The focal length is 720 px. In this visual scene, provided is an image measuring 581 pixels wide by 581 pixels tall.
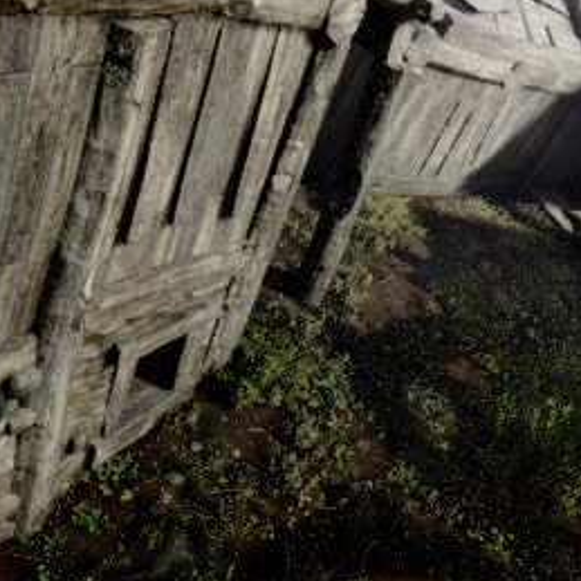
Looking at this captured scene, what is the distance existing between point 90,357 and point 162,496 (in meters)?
1.75

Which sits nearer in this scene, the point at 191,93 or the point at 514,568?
the point at 191,93

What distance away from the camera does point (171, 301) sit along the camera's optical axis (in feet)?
20.5

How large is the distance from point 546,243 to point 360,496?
25.0 feet

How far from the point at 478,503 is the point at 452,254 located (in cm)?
489

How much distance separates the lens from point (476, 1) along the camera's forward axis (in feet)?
35.5

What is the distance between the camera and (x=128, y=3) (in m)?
3.60

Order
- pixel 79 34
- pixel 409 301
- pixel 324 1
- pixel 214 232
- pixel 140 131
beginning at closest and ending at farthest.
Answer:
pixel 79 34
pixel 140 131
pixel 324 1
pixel 214 232
pixel 409 301

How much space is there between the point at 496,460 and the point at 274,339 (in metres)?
2.86

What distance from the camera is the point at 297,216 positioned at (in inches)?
435

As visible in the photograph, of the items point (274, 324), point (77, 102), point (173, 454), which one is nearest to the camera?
point (77, 102)

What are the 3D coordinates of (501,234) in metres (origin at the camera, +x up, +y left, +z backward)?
(1.06, -3.85, -12.91)

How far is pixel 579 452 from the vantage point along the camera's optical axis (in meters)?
8.90

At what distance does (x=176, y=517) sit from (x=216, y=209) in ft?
8.76

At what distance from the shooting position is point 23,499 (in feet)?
19.3

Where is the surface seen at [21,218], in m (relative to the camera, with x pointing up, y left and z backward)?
(0.43, 1.49, -4.09)

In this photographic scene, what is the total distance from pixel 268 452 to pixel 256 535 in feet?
2.94

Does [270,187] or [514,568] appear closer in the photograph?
[270,187]

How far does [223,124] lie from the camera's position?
17.2 feet

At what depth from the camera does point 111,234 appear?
4683 mm

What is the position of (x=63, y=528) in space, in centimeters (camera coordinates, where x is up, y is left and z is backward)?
(-183, 180, -634)

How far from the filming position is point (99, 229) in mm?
4535
